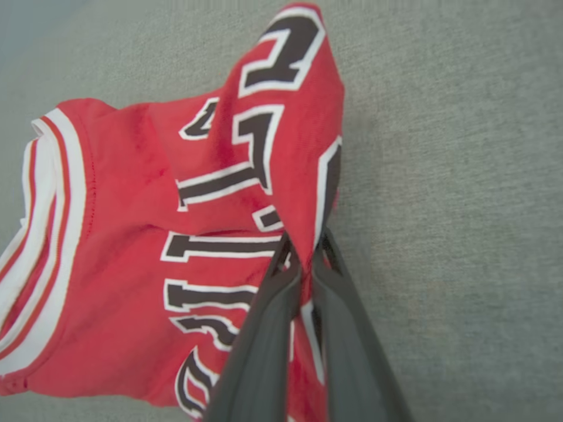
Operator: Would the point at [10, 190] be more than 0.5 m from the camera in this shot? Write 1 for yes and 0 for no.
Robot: 0
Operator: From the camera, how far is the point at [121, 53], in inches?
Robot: 9.6 in.
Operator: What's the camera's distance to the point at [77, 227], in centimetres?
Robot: 14.8 cm.
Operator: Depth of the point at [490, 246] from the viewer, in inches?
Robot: 4.1 in.
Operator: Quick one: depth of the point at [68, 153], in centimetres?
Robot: 15.8 cm.
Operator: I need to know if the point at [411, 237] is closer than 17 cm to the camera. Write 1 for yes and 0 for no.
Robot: 1
